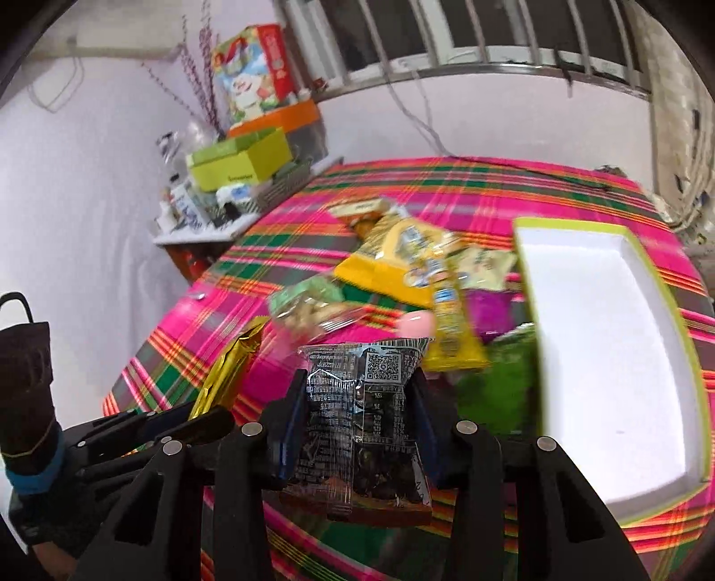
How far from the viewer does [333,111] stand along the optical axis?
0.73m

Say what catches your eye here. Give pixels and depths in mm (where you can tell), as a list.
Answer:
- dark crinkled snack packet [357,415]: 100 mm
- open white-lined box [616,357]

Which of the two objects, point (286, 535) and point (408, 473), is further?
point (286, 535)

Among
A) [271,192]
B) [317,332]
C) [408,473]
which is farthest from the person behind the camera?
[271,192]

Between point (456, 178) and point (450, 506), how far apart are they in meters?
0.48

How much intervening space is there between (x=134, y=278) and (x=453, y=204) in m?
1.23

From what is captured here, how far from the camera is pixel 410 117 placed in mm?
639

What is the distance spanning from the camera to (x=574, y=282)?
0.662 ft

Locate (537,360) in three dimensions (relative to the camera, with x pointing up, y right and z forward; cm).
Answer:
(-3.5, 11.3, 14.2)

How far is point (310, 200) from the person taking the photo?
0.52 meters

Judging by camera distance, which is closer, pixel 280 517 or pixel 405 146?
pixel 280 517

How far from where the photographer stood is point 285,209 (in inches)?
20.86

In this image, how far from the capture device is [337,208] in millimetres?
297

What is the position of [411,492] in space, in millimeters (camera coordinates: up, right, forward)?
(-71, 21, 85)

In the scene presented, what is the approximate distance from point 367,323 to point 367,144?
0.74 m

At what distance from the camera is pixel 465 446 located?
69 millimetres

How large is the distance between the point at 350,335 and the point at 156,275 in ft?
3.80

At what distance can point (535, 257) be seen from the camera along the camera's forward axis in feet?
0.78
